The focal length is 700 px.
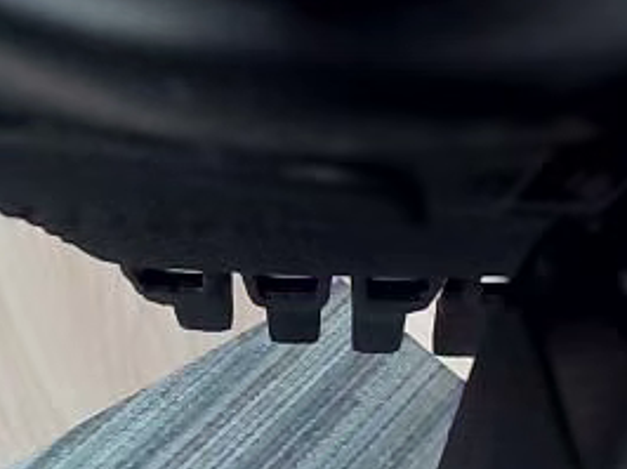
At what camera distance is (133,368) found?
53.2 centimetres

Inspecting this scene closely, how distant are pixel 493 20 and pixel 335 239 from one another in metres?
0.031

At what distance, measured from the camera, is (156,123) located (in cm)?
5.5

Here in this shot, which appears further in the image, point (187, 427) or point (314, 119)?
point (187, 427)

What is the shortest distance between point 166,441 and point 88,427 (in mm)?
68

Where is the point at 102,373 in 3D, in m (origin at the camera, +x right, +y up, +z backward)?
(-0.154, -0.101, -0.509)

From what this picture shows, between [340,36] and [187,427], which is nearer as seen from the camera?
[340,36]

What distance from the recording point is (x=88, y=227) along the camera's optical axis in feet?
0.263

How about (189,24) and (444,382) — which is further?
(444,382)

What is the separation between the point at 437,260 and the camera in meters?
0.078

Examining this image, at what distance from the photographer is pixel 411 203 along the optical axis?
0.063 meters

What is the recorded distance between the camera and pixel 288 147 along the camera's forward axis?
5.5cm

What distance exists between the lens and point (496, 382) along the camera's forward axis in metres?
0.058

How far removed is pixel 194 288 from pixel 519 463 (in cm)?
7.9

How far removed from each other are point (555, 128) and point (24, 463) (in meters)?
0.616

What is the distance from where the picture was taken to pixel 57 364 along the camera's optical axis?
45.6cm

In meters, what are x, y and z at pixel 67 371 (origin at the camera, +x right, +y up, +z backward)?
(-0.166, -0.091, -0.471)

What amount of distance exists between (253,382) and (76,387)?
0.176 meters

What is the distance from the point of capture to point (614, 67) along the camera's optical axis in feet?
0.162

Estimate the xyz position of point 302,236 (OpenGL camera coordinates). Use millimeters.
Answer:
(-1, 0, -76)

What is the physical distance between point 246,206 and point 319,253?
0.017m
